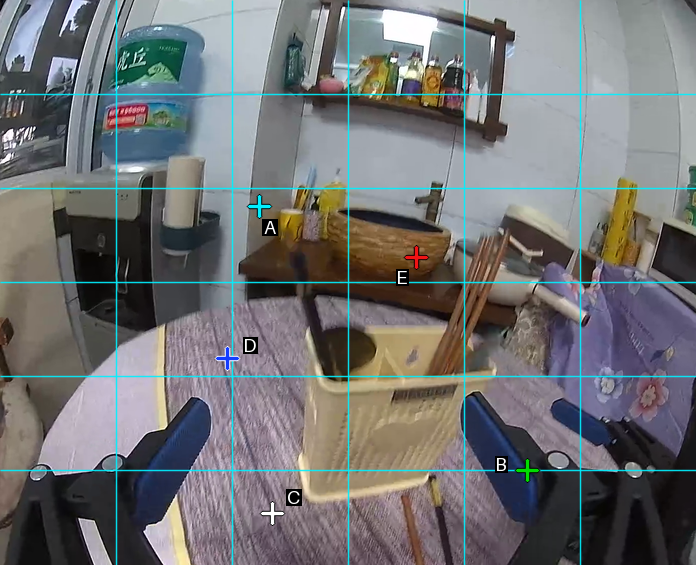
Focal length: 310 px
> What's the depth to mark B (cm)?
6.0 centimetres
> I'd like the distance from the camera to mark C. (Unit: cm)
21.1 centimetres
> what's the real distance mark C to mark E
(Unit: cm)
70.3 centimetres
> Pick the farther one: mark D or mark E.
mark E
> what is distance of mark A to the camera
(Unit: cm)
89.9 centimetres
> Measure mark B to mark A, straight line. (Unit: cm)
93.9 centimetres
